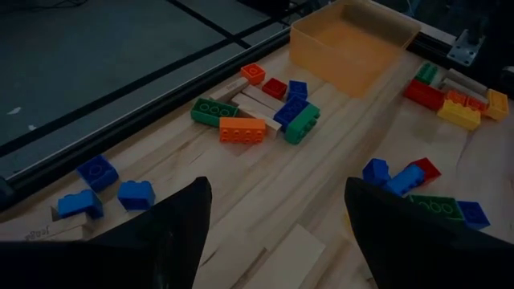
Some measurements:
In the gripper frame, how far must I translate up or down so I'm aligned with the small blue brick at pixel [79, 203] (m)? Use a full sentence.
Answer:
Seen from the wrist camera, the small blue brick at pixel [79, 203] sits off the gripper axis vertically, at 0.093 m down.
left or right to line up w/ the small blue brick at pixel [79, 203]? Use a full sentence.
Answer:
Relative to the gripper, the small blue brick at pixel [79, 203] is on the left.
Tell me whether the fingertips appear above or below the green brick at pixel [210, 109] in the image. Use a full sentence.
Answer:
The fingertips appear below the green brick at pixel [210, 109] in the image.
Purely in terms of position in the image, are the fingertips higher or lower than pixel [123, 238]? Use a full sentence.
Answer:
In the image, the fingertips appear higher than pixel [123, 238].
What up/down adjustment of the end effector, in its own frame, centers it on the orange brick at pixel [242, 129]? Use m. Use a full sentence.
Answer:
In the gripper frame, the vertical correction needed to align with the orange brick at pixel [242, 129] is 0.046 m down.
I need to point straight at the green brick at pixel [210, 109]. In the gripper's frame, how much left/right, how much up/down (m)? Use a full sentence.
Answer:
To line the gripper up with the green brick at pixel [210, 109] in its own frame, it should move 0.086 m left and 0.027 m down.
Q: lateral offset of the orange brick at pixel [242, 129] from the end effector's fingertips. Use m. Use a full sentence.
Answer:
The left/right displacement of the orange brick at pixel [242, 129] relative to the tool tip is 0.034 m left.
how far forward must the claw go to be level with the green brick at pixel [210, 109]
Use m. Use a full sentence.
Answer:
Along where the gripper points, the separation between its tips and the green brick at pixel [210, 109] is 0.300 m.
